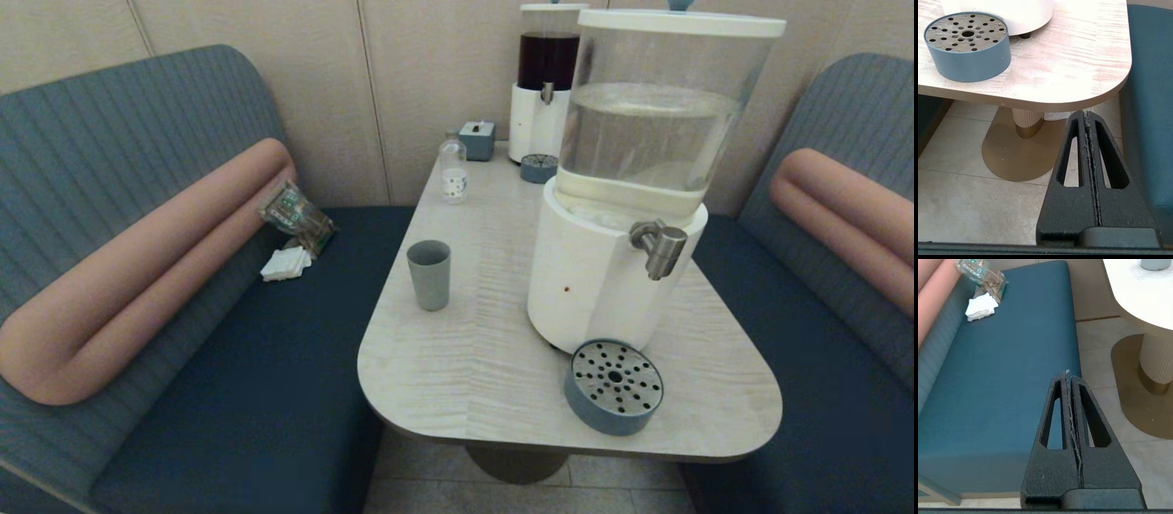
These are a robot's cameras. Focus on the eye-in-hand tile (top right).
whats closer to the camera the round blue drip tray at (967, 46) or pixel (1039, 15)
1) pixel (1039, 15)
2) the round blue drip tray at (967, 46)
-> 2
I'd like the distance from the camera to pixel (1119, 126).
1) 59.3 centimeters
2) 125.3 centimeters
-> 2
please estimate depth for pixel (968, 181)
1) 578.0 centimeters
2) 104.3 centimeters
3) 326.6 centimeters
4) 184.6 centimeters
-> 2
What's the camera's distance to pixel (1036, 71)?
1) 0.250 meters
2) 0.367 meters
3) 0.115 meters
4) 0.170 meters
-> 2
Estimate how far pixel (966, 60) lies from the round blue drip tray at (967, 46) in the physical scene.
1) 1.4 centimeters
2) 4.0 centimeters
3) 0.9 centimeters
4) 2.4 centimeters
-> 4
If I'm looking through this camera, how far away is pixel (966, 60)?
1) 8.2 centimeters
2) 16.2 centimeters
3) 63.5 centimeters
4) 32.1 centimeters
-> 4
